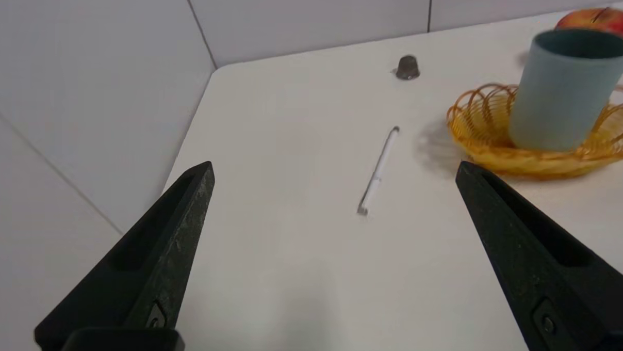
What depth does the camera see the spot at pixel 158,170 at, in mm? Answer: 428 mm
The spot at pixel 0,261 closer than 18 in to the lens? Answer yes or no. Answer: yes
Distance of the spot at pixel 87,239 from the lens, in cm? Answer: 30.0 cm
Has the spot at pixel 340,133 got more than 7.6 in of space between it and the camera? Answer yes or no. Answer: yes
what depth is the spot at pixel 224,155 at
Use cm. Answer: 45.2 cm
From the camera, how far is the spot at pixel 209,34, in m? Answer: 0.603 m
